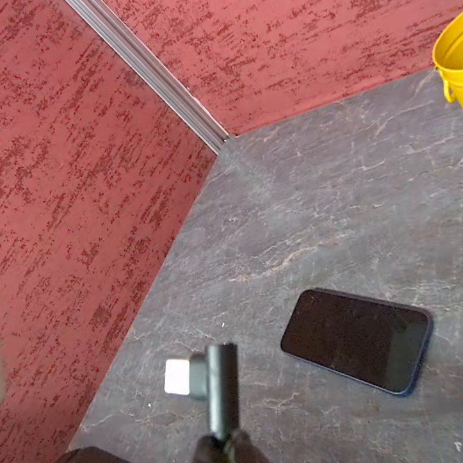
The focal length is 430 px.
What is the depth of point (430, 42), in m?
0.565
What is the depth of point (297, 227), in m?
0.568
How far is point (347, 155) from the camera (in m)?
0.581
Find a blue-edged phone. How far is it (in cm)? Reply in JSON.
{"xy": [365, 337], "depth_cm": 39.4}
